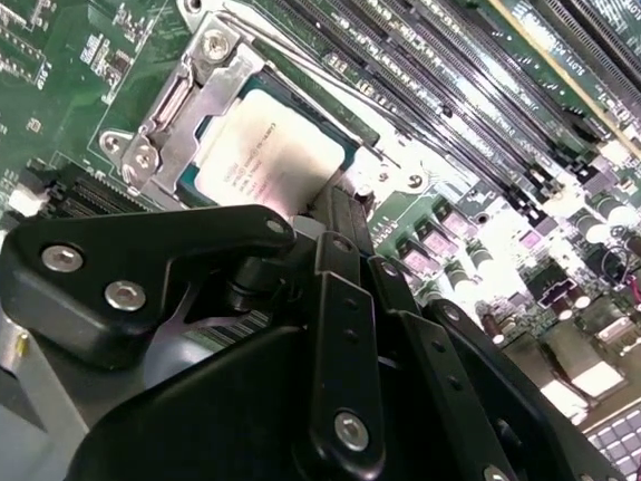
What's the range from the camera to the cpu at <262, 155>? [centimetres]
Approximately 15.1 centimetres.
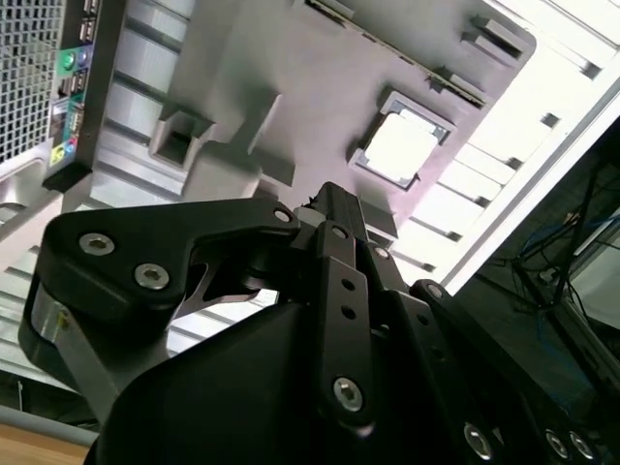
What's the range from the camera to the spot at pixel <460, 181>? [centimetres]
Approximately 32.0 centimetres.
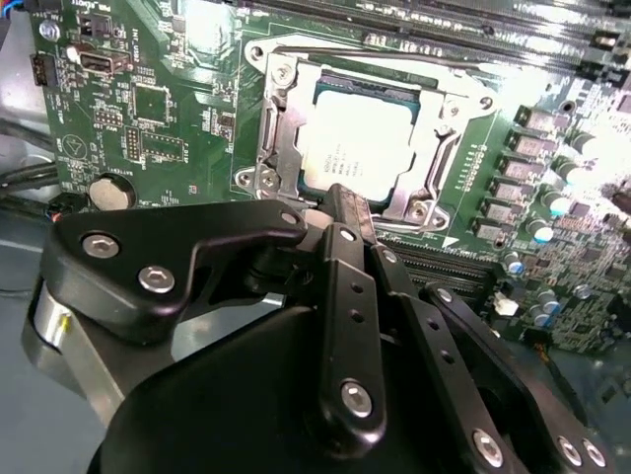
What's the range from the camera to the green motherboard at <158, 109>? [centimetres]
Approximately 17.6 centimetres.
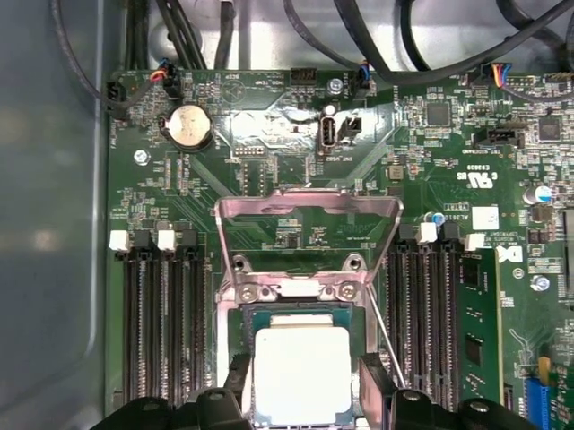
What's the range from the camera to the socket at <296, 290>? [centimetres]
Approximately 16.5 centimetres.
